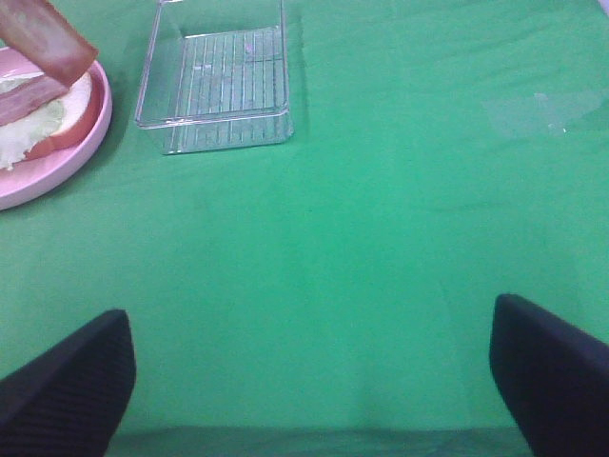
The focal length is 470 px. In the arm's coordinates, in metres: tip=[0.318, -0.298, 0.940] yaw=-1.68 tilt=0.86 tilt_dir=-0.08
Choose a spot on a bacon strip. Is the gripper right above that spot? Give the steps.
Bacon strip: pixel (32, 28)
Spot straight below the gripper: (307, 417)
Offset right in the image ≈ -0.214 m
Offset up in the image ≈ 0.277 m
Image right, in the arm's axes = (cos(yaw), sin(yaw)) = (cos(-1.68), sin(-1.68)) = (-0.109, -0.994)
Image up, in the arm's axes = (-sin(yaw), cos(yaw)) = (0.994, -0.109)
Move = offset right × image right + offset up × image up = -0.214 × (-0.109, -0.994) + 0.277 × (0.994, -0.109) = (0.299, 0.183) m
Goal = tip + move = (0.318, -0.298) + (0.299, 0.183) = (0.617, -0.115) m
Length of the move = √(0.299² + 0.183²) = 0.351 m
Lined up (within 0.02 m)? 0.351 ≥ 0.02, so no
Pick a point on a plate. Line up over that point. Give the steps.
Plate: pixel (32, 178)
Spot straight below the gripper: (307, 417)
Offset right in the image ≈ -0.241 m
Offset up in the image ≈ 0.199 m
Image right, in the arm's axes = (cos(yaw), sin(yaw)) = (cos(-1.68), sin(-1.68)) = (-0.109, -0.994)
Image up, in the arm's axes = (-sin(yaw), cos(yaw)) = (0.994, -0.109)
Move = offset right × image right + offset up × image up = -0.241 × (-0.109, -0.994) + 0.199 × (0.994, -0.109) = (0.224, 0.218) m
Goal = tip + move = (0.318, -0.298) + (0.224, 0.218) = (0.542, -0.080) m
Length of the move = √(0.224² + 0.218²) = 0.313 m
Lined up already (within 0.02 m)? 0.313 ≥ 0.02, so no
